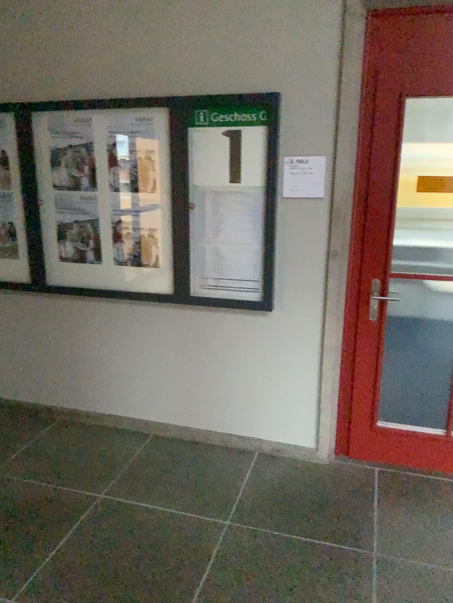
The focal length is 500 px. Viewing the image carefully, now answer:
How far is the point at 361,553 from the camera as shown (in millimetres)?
2205

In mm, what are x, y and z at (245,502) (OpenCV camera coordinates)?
(100, 1046, 2537)

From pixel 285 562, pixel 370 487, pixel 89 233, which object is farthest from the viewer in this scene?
pixel 89 233

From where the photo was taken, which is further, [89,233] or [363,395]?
[89,233]

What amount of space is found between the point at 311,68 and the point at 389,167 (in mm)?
623

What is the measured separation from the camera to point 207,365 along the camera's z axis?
3012mm

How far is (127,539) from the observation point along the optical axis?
2270mm

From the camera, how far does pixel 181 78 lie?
8.70 ft

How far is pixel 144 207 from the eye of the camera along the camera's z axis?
2887 mm

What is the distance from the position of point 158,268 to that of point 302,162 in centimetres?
102

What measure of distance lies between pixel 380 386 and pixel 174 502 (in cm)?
127

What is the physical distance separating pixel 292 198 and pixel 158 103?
89cm

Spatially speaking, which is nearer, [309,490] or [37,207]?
[309,490]

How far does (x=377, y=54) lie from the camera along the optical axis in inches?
95.5

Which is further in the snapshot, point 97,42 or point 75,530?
point 97,42

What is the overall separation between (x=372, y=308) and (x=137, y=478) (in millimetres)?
1567

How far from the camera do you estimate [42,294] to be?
10.6 ft

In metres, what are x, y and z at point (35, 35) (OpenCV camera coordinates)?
(-1.07, -1.46, 2.83)

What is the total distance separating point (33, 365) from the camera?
3396mm

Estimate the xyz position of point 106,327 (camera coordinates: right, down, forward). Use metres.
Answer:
(-0.75, 0.20, 3.16)

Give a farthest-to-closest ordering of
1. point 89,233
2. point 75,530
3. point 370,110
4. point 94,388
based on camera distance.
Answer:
1. point 94,388
2. point 89,233
3. point 370,110
4. point 75,530

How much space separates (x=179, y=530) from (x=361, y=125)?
2134mm

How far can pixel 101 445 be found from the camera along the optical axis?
3.03 m
